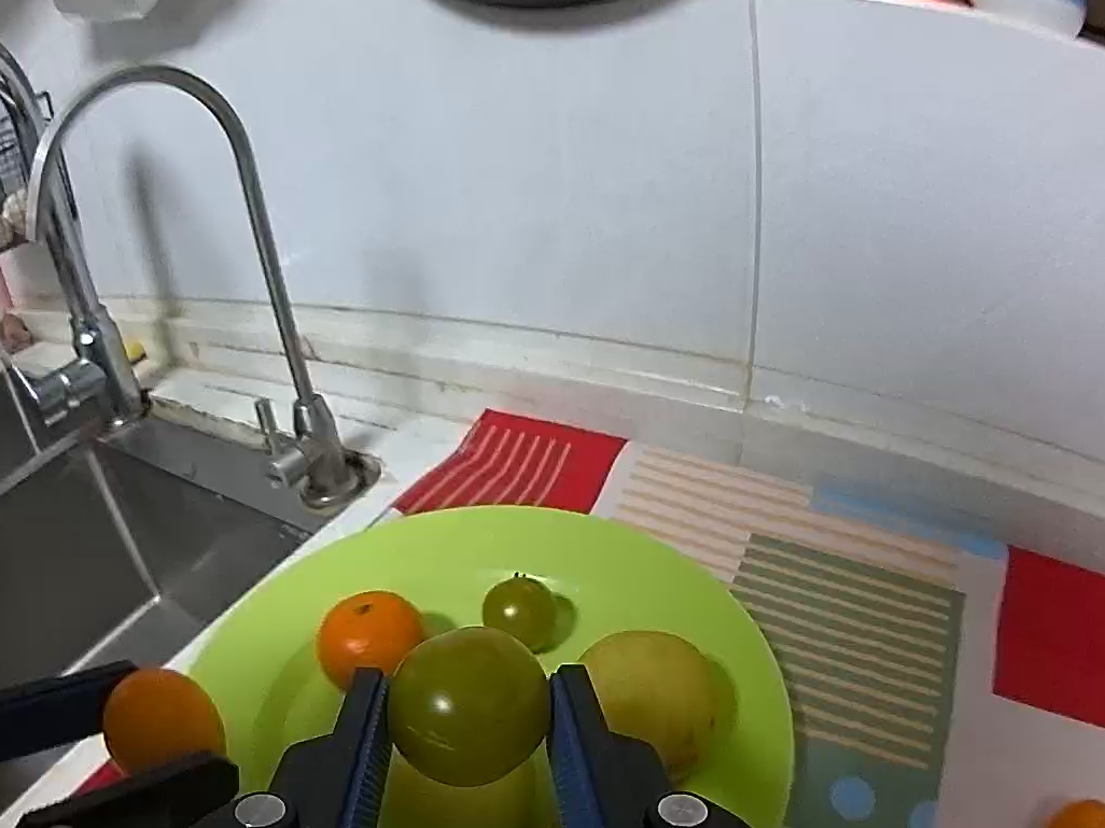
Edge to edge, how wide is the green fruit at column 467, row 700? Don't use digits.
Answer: three centimetres
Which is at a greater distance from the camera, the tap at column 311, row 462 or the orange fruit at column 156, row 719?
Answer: the tap
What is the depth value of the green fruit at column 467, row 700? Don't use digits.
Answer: eleven centimetres
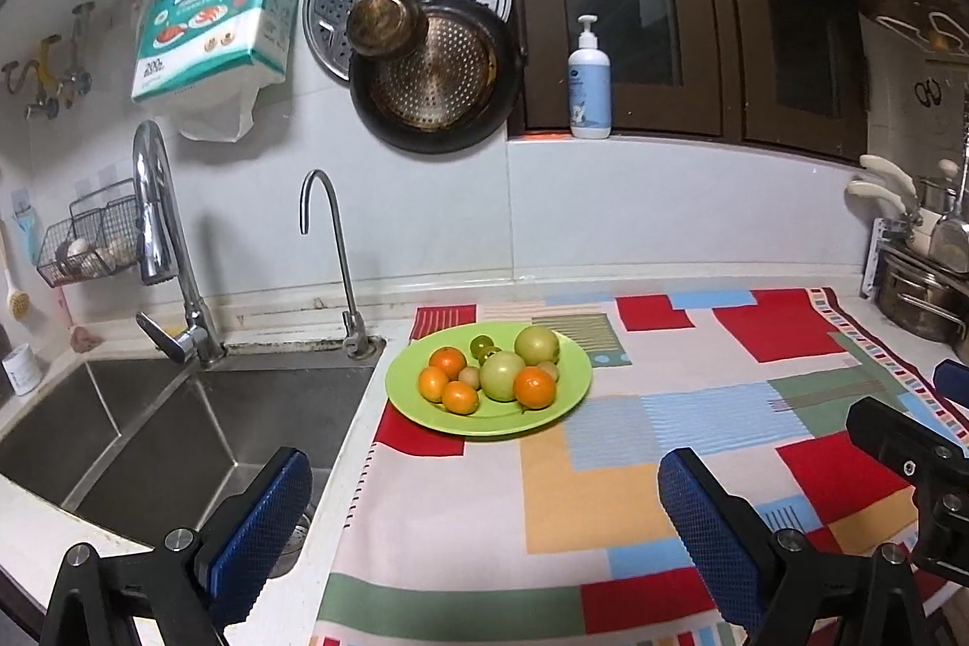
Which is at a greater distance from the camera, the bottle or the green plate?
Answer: the bottle
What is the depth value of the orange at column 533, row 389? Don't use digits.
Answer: thirty-eight centimetres
